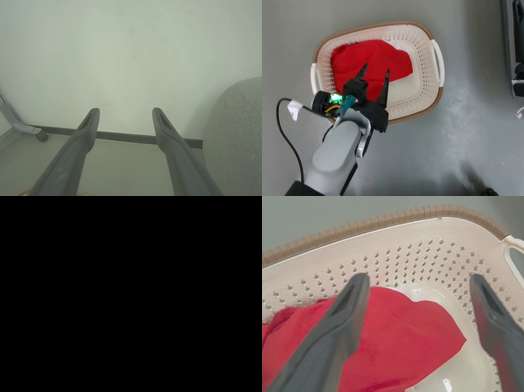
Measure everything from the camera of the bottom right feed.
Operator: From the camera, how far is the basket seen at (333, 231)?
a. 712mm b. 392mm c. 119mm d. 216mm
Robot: d
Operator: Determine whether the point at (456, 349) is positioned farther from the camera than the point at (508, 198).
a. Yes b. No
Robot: b
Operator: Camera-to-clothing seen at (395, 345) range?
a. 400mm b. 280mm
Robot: b
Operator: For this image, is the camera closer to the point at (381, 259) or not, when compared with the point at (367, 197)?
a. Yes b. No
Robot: a
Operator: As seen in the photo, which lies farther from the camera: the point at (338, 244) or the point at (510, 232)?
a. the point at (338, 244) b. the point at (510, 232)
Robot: b
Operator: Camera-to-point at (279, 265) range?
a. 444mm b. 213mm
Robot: b
